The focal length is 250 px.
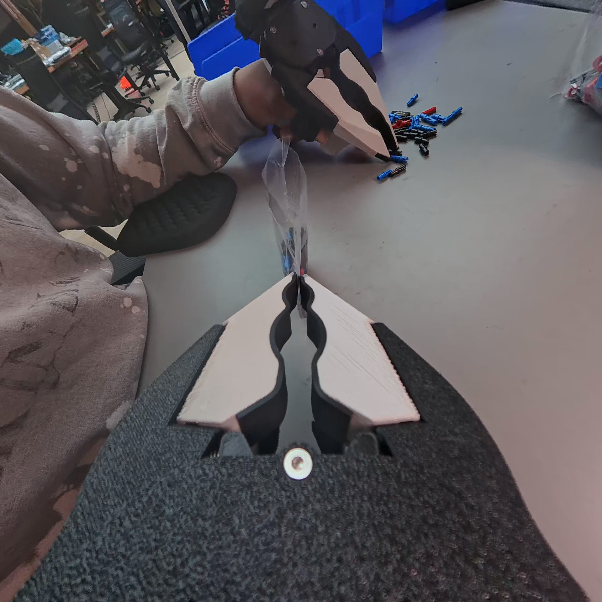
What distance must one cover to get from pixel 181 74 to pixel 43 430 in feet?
17.36

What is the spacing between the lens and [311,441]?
6.21 inches

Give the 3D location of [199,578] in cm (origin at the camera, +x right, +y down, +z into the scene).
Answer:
(-1.5, 4.2, 3.8)

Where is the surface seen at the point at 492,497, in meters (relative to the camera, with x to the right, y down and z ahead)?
(0.038, 0.039, 0.051)

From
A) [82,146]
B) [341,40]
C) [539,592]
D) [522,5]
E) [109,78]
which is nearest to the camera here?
[539,592]

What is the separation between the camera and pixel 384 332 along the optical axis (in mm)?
92

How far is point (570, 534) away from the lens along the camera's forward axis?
0.10 m

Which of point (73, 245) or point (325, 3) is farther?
point (325, 3)

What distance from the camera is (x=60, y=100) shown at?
2.53 m

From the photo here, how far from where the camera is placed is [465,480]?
0.174 ft

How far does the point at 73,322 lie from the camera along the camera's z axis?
19.7cm

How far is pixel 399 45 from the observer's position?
39.9 centimetres

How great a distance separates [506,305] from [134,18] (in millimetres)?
6293

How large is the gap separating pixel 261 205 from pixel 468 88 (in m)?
0.27

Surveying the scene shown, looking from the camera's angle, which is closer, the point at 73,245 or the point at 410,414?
the point at 410,414

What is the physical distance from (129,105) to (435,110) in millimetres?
5165

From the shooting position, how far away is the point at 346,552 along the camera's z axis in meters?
0.04
